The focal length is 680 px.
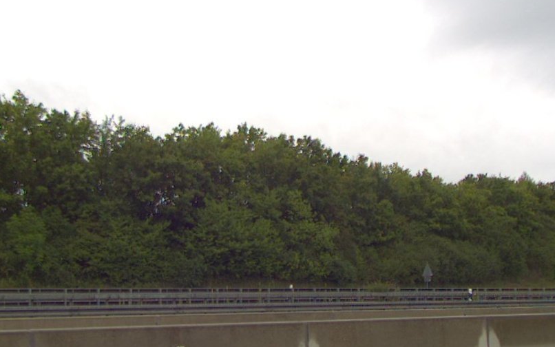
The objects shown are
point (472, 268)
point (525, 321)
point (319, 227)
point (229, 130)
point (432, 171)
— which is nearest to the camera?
point (525, 321)

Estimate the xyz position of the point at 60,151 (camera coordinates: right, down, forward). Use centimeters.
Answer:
(-1564, -161, 4837)

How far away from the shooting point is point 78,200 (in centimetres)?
4817

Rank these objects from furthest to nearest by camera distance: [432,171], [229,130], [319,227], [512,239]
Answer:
[432,171] → [512,239] → [229,130] → [319,227]

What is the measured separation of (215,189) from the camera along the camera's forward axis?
177ft

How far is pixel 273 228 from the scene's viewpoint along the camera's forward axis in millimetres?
53645

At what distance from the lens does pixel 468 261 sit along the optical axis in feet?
216

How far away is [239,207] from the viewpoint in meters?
53.6

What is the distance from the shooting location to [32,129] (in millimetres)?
51636

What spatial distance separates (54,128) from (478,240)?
4144 cm

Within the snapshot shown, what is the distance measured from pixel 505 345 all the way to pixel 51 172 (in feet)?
134

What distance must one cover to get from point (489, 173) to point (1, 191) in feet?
174

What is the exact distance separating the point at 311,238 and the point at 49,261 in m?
21.7

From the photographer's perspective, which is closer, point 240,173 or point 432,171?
point 240,173

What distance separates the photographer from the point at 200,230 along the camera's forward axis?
4947cm

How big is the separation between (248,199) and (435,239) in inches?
768

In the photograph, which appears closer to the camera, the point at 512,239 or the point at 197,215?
the point at 197,215

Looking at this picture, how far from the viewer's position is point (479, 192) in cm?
7473

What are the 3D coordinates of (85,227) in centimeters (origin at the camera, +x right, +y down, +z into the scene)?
(-1345, 356, 4647)

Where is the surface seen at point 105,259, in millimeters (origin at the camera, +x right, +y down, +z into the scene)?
(-11946, 5639, 46011)

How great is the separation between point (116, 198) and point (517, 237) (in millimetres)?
42877

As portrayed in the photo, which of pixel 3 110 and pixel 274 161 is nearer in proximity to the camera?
pixel 3 110

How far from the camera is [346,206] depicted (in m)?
67.4
